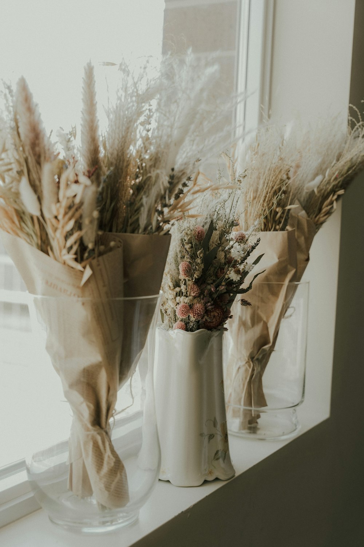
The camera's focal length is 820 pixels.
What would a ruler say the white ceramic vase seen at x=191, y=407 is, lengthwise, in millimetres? 193 mm
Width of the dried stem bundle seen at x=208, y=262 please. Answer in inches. 4.3 in
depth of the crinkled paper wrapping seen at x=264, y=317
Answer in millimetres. 1195 mm
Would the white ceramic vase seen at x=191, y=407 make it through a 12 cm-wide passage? yes
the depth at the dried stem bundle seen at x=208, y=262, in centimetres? 99.6 cm
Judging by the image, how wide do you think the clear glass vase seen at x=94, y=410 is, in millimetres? 125 mm
